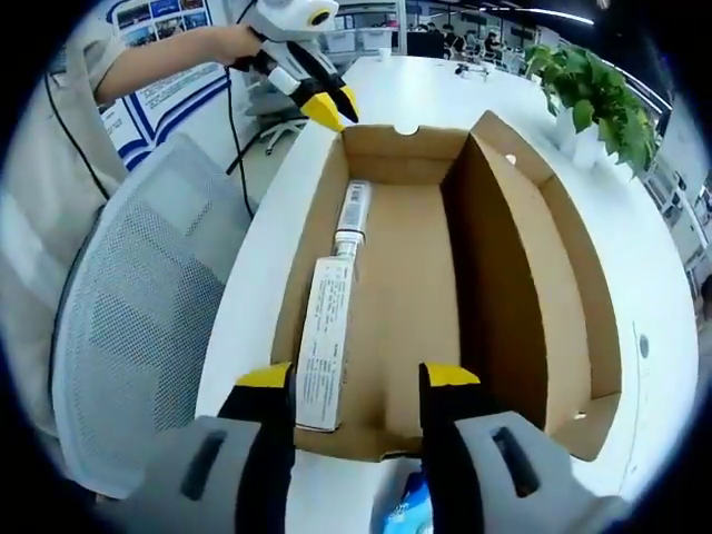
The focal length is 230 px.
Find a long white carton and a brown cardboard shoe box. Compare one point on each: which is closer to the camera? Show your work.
Long white carton: at (324, 345), depth ≈ 13.7 cm
Brown cardboard shoe box: at (401, 289), depth ≈ 21.9 cm
Comparison: 13.7 < 21.9
Closer: long white carton
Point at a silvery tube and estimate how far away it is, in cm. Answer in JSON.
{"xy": [354, 211], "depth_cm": 24.0}
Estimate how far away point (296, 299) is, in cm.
14.9
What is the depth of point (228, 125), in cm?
156.3
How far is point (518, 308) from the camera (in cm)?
13.0
